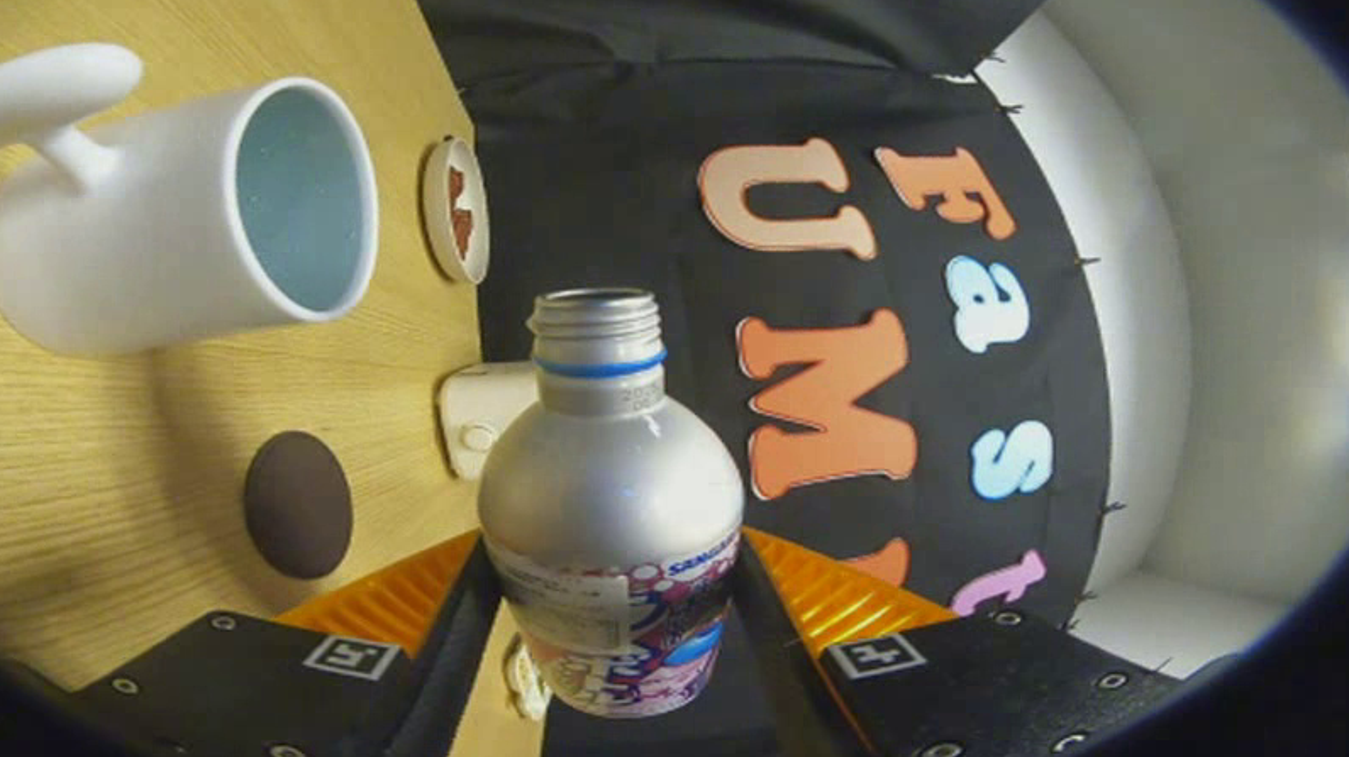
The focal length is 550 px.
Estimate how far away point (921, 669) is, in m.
0.06
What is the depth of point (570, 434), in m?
0.11
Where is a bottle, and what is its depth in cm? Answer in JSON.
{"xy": [612, 486], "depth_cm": 10.8}
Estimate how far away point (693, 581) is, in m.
0.11
